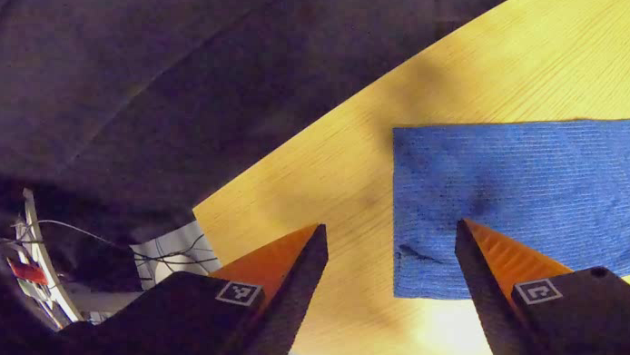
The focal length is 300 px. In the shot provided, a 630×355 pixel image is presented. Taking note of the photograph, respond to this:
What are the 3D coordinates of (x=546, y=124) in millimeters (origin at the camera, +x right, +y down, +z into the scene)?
(159, -35, 151)

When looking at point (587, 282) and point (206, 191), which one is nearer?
point (587, 282)

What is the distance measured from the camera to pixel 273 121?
68.9 centimetres

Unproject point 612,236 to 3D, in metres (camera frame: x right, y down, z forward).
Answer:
(0.200, 0.066, 0.122)

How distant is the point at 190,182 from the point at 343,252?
0.702 m

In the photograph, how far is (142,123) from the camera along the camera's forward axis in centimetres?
52.1

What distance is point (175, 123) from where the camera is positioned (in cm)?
56.2

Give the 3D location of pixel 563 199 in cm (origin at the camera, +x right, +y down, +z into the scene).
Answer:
(16.0, 2.6, 14.2)

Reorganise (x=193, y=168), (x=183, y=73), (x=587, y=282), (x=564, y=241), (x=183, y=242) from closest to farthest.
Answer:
(x=587, y=282) < (x=564, y=241) < (x=183, y=73) < (x=193, y=168) < (x=183, y=242)

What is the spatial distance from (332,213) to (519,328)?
14.6 cm

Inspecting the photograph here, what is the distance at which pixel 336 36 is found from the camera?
1.698 ft

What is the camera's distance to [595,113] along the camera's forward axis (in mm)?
136

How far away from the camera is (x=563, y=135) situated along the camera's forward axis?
0.476ft

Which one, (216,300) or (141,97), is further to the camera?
(141,97)

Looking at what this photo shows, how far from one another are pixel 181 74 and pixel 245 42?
0.137 metres

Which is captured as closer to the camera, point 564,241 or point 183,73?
point 564,241

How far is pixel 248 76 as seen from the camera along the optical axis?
20.91 inches

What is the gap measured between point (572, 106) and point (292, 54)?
1.630ft

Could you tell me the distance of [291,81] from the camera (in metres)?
0.592

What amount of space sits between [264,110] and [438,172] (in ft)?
1.746

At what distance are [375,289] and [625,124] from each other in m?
0.237

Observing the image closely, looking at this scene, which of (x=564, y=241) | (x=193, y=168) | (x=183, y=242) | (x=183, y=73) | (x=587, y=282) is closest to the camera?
(x=587, y=282)

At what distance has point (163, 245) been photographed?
1052 millimetres
